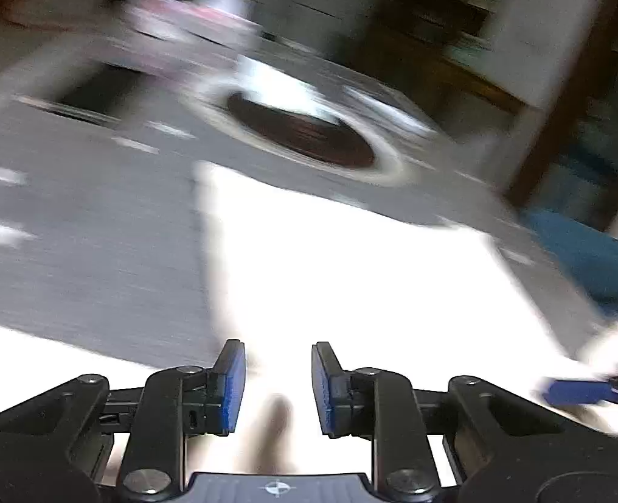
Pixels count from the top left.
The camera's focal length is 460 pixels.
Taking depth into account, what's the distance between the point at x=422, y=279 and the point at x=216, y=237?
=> They're about 159 mm apart.
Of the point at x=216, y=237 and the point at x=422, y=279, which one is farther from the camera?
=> The point at x=422, y=279 is more distant.
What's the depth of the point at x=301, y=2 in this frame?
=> I'd say 3976 mm.
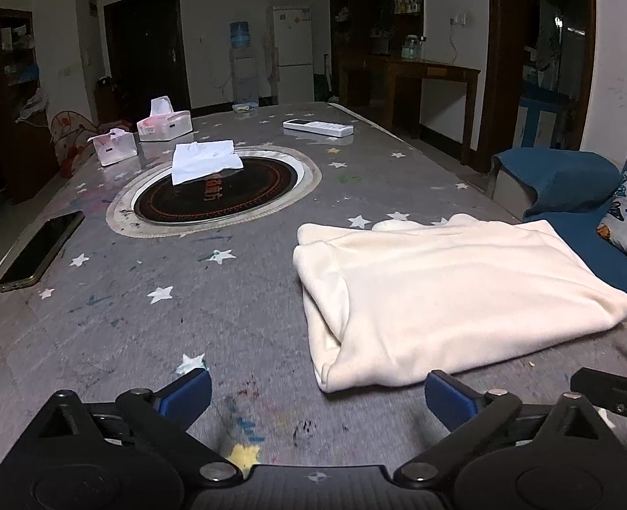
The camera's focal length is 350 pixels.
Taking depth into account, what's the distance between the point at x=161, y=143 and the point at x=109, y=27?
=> They're about 4407 mm apart.
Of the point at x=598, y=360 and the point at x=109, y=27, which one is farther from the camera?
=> The point at x=109, y=27 is more distant.
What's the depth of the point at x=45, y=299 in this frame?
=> I'd say 266 mm.
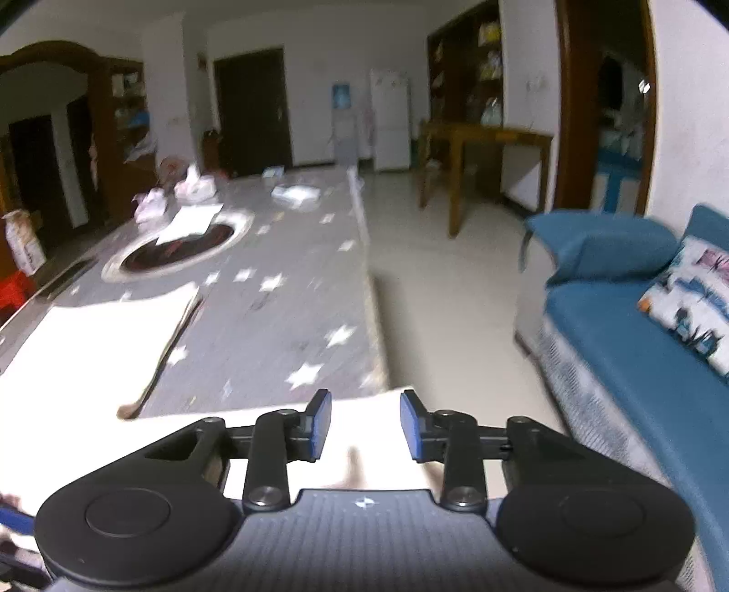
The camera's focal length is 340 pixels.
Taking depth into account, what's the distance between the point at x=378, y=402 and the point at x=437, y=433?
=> They're about 135 mm apart.
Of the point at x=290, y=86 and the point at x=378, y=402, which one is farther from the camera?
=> The point at x=290, y=86 is more distant.
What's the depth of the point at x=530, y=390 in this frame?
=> I'd say 1048 mm.
